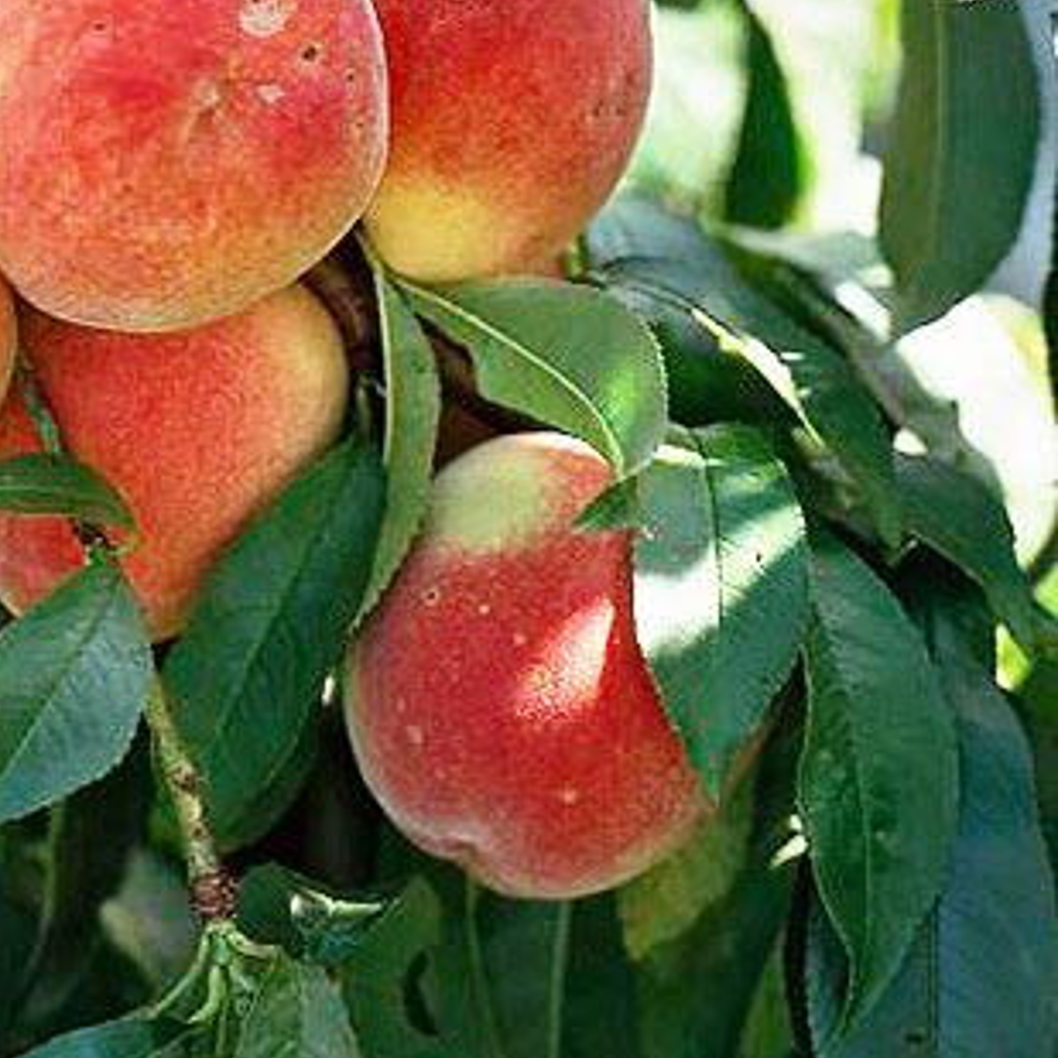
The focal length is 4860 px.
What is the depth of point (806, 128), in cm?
105.0
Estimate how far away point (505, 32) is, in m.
0.753
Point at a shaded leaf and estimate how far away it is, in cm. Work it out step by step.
Location: (874, 772)
Opposite edges: (850, 552), (878, 1001)
Apparent span = sqrt((878 - 850)^2 + (1001 - 552)^2) = 450 px
Actual span: about 7.0 cm
Depth = focal length * actual span / apparent span = 4860 * 7.0 / 450 = 75.6 cm
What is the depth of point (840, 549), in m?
0.782
